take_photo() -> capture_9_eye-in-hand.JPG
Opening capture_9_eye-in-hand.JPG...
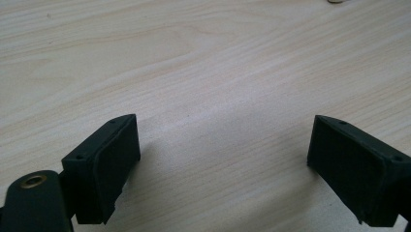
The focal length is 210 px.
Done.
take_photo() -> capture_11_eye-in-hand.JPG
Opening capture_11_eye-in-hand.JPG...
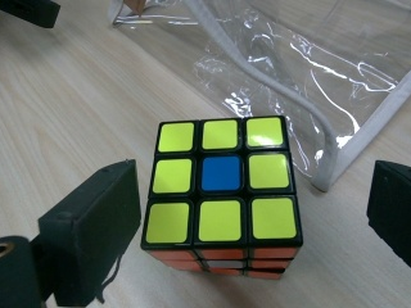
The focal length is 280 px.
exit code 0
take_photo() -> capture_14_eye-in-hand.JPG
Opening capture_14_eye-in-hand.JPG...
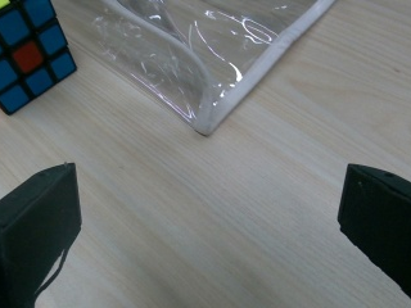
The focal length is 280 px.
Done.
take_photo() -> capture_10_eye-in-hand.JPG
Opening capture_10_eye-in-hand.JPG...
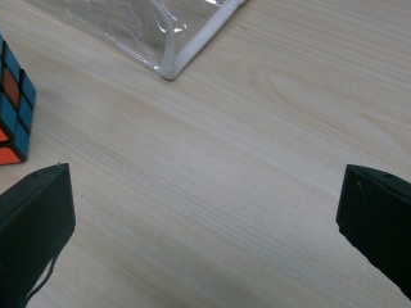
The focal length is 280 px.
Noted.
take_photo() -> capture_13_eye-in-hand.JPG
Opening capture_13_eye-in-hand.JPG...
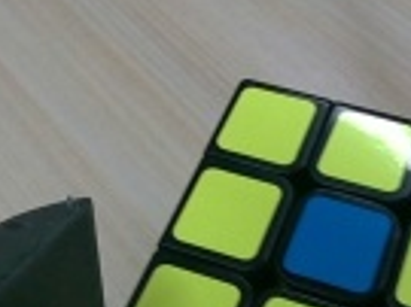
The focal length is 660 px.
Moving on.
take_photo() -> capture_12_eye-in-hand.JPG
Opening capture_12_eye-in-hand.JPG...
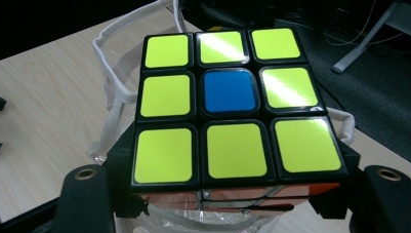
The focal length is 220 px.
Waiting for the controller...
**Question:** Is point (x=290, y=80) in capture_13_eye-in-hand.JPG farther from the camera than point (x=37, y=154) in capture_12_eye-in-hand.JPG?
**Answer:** no

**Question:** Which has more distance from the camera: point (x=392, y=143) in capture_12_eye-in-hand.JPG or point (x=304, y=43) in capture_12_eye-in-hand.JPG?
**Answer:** point (x=304, y=43) in capture_12_eye-in-hand.JPG

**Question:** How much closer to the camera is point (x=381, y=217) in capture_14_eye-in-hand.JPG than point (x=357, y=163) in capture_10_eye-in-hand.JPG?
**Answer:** 9.8 cm

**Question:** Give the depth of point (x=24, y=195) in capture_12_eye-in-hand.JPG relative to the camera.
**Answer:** roughly 28.4 cm

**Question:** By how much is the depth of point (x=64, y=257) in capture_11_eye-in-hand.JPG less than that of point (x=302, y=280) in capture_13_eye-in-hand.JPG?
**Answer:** 3.8 cm

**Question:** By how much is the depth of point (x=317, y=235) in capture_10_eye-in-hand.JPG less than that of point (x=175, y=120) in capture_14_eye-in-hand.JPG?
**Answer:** 2.4 cm

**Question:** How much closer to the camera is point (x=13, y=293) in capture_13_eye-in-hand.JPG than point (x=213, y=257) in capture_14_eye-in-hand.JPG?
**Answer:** 6.1 cm

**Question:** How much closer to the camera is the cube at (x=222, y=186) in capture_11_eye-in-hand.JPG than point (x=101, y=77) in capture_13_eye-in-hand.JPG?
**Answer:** 10.5 cm

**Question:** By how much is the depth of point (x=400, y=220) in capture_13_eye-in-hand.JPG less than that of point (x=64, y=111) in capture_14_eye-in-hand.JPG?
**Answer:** 6.7 cm

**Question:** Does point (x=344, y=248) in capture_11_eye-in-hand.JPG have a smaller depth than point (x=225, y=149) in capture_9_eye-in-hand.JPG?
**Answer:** no

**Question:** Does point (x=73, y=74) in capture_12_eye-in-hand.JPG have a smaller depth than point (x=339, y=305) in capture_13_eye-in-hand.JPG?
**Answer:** no

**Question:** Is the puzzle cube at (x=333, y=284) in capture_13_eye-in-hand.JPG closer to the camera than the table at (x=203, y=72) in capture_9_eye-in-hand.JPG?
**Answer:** yes

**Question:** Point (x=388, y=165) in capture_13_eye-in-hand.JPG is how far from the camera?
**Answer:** roughly 10.9 cm

